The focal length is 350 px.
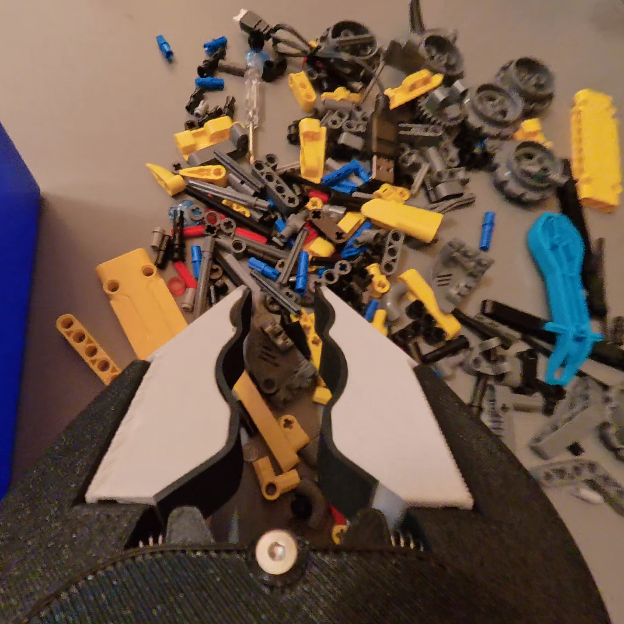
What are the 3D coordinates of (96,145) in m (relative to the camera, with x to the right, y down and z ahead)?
(-0.111, -0.084, 0.175)

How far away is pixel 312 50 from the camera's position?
20.5 cm

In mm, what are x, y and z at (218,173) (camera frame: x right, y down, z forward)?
(-49, -69, 180)

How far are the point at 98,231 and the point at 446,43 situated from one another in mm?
235

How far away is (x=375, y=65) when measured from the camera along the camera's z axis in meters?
0.224

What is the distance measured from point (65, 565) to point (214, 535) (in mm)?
96

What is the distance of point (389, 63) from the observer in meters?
0.221

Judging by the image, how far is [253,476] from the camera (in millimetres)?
141

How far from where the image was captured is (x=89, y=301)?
5.87 inches

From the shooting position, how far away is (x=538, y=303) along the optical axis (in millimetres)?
203

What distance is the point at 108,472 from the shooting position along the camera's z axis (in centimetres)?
6.2

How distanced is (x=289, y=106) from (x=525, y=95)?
0.489 ft

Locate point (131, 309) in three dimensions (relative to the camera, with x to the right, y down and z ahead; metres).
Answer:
(-0.078, 0.000, 0.145)

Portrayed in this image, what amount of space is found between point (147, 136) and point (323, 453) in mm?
187

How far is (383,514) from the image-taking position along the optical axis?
0.196 ft

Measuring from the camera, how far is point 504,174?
0.215 meters

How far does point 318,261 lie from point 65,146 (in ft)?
0.459

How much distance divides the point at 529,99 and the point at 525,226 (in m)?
0.087
